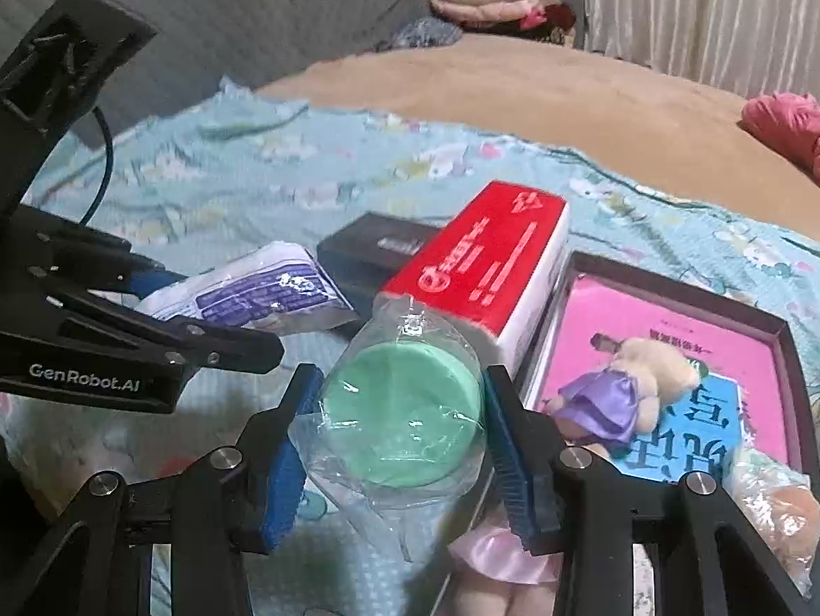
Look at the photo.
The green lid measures 4 centimeters across.
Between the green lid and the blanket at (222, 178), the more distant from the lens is the blanket.
